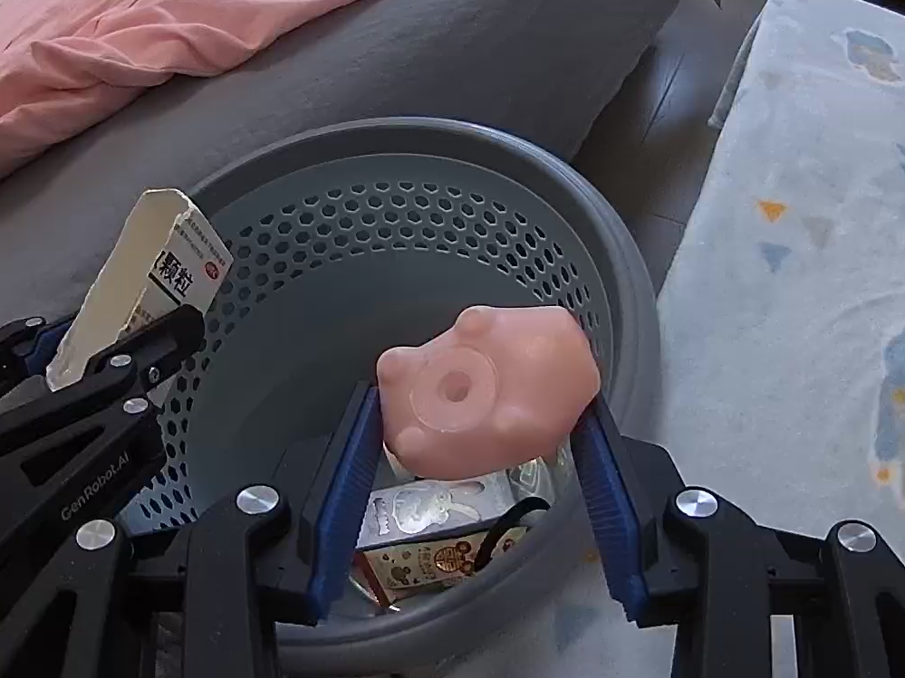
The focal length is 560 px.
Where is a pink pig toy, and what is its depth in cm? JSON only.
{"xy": [494, 392], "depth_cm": 10.4}
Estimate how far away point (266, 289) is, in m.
0.334
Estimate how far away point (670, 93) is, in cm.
110.0
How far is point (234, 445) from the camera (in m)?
0.317
